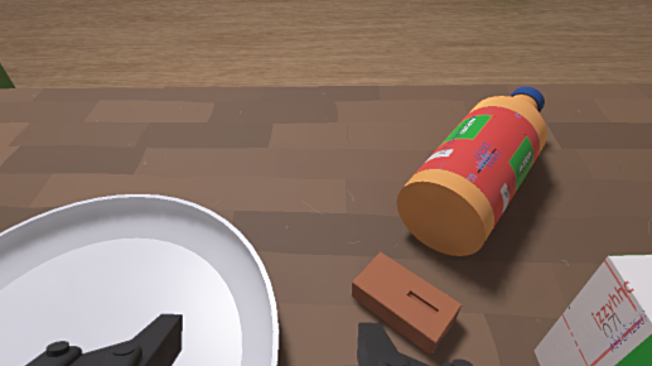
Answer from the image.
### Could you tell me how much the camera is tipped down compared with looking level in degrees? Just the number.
45

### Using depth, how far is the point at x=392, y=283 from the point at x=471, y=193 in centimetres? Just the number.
8

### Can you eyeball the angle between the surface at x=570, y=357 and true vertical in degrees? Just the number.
0

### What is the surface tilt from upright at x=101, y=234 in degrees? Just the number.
62

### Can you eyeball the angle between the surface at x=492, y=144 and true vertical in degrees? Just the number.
78

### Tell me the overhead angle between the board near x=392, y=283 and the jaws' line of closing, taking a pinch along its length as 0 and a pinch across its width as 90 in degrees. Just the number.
40

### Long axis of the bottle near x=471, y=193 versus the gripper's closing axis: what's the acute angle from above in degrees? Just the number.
52

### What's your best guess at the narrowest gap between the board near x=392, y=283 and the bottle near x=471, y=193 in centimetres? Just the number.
4

